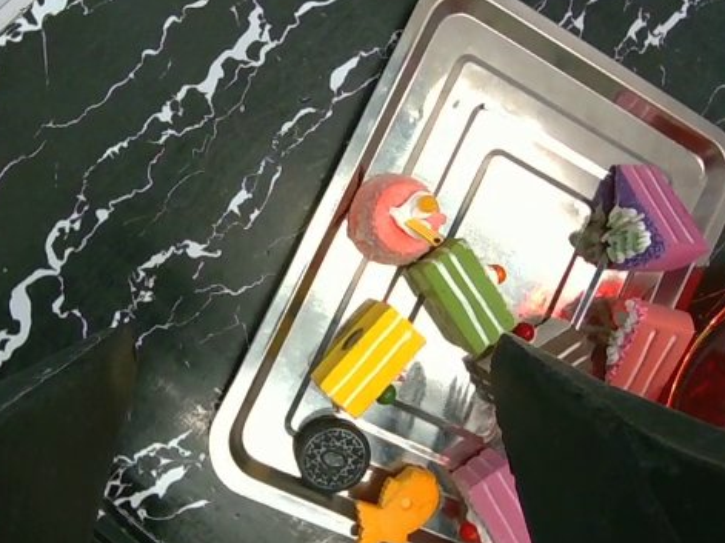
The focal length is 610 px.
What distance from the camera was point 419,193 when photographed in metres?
0.348

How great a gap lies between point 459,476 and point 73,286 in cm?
26.4

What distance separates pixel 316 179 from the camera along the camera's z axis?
0.367 m

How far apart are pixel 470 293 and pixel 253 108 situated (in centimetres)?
17.0

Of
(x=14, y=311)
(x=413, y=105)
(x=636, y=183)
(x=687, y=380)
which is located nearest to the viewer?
(x=14, y=311)

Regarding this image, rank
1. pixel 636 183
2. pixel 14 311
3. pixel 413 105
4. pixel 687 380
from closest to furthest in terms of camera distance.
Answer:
pixel 14 311 < pixel 413 105 < pixel 636 183 < pixel 687 380

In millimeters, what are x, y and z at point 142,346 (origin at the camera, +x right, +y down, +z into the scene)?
(-130, 44, 347)

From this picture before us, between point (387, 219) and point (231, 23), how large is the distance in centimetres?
14.8

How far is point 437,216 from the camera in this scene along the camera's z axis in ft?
1.181

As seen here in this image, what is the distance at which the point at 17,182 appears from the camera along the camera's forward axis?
1.066 feet

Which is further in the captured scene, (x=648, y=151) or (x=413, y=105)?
(x=648, y=151)

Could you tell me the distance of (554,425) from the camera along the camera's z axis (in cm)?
11.1

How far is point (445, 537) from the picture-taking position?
0.401 m

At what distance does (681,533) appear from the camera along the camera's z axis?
7.4cm

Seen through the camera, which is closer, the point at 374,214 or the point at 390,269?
the point at 374,214

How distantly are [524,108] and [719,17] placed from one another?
0.162m

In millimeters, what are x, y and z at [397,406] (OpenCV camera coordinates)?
(22, 86, 388)

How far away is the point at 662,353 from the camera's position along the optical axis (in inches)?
15.28

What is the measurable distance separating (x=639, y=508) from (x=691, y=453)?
0.46 inches

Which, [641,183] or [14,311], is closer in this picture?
[14,311]

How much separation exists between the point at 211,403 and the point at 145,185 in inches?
5.35

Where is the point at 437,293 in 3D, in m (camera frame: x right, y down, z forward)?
(0.044, 0.013, 0.362)

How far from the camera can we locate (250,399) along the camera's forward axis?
1.184ft
